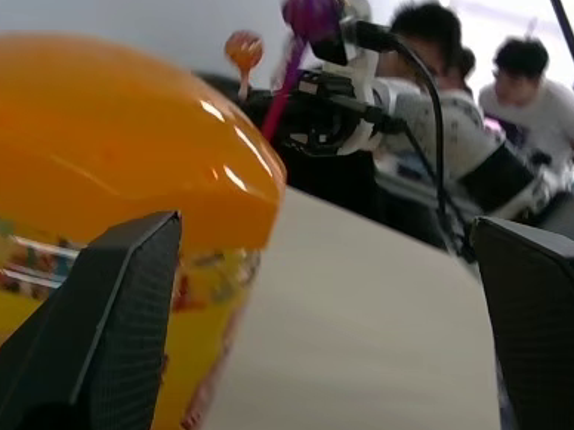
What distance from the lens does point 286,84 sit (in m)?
0.41

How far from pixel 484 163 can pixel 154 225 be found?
41.6cm

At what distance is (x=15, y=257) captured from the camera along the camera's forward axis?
0.14m

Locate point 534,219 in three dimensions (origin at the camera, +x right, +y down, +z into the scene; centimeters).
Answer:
(19.6, 0.3, 46.0)

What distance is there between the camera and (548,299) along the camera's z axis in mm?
77

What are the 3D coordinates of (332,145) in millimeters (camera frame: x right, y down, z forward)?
(34, -53, 442)

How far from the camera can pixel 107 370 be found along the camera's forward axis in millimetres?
64

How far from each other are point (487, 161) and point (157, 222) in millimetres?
415

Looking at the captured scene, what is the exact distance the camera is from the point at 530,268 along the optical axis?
0.08 metres

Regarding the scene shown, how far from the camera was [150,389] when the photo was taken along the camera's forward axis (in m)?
0.08

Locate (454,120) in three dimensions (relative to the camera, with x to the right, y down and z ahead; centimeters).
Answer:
(13.3, -7.5, 46.1)

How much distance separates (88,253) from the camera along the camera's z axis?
0.08 m

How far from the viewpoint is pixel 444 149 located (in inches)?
18.30

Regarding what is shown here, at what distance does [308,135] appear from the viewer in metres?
0.44
